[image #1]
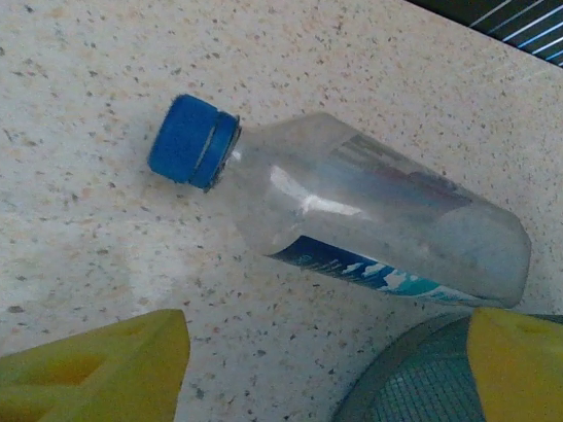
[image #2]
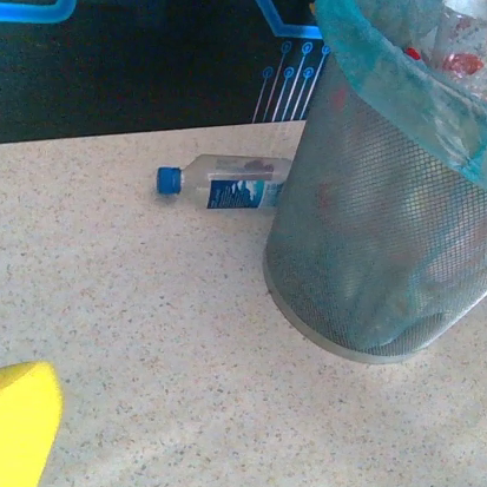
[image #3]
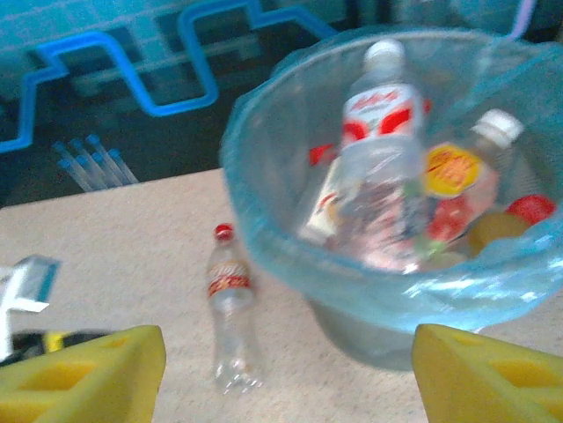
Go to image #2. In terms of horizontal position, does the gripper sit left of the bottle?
no

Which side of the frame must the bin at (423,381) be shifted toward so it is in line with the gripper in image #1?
left

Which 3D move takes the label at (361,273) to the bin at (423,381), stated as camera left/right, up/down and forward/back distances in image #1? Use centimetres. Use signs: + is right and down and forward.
[2.7, 4.8, 1.4]

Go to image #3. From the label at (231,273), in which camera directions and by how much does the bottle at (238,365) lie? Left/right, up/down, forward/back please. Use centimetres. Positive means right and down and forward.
[1.0, 11.8, -1.8]

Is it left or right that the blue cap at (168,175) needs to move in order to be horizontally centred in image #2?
right

